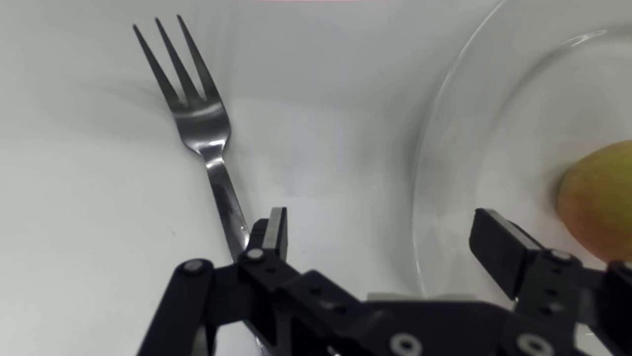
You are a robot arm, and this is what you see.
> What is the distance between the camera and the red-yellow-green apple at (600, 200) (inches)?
~6.4 inches
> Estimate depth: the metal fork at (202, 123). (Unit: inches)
~6.6 inches
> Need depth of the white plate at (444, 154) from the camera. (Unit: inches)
~7.2 inches
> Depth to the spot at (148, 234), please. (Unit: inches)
~6.8 inches
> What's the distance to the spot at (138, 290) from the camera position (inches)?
~7.0 inches
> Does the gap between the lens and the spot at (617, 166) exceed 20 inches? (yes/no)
No
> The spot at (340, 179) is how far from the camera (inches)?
~7.2 inches
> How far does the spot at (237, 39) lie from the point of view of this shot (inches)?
~6.5 inches
